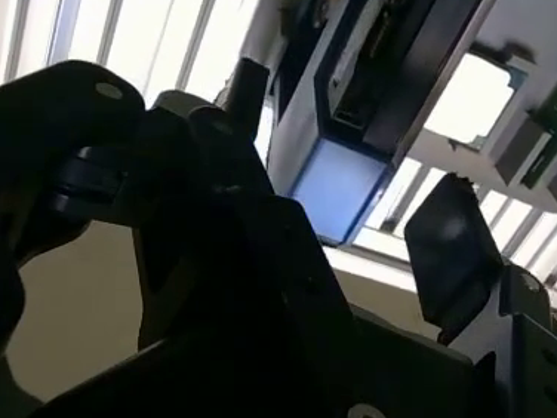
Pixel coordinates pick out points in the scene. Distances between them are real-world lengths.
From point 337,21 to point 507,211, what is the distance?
0.216 metres

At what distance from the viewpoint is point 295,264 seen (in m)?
0.087

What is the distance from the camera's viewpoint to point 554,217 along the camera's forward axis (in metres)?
0.336

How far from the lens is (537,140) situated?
277 mm

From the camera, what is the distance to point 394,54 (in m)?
0.129

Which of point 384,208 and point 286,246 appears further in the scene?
point 384,208

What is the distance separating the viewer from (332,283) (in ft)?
0.285

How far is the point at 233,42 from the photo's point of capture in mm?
283

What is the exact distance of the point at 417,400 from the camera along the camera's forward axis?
8.2 centimetres

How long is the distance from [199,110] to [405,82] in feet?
0.157

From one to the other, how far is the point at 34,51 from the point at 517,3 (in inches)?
9.17

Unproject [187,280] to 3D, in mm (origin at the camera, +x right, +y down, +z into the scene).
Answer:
(-14, 11, 95)

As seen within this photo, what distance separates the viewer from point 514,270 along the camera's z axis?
12.0 cm

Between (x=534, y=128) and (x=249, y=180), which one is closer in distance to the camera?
(x=249, y=180)

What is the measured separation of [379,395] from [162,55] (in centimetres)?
24.7

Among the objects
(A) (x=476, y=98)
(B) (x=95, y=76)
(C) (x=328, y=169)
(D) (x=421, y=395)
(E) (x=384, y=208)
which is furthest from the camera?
(E) (x=384, y=208)

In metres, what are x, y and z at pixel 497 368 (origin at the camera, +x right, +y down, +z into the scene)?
(0.035, 0.025, 0.092)

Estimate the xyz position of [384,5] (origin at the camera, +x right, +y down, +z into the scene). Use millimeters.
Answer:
(23, -45, 125)

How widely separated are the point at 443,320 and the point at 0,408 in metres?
0.091

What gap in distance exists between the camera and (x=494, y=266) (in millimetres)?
124

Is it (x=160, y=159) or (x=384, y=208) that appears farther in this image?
(x=384, y=208)

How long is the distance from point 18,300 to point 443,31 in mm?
99

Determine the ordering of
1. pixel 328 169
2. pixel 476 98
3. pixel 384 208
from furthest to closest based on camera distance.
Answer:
1. pixel 384 208
2. pixel 476 98
3. pixel 328 169
